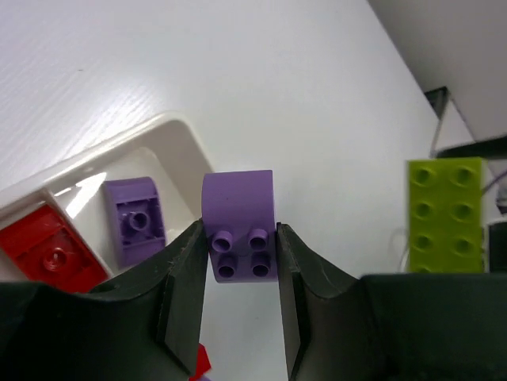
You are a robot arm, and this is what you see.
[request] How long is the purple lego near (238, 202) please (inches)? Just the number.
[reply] 2.0
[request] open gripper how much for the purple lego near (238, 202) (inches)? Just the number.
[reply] 1.2
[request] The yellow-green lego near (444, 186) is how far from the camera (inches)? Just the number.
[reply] 5.6
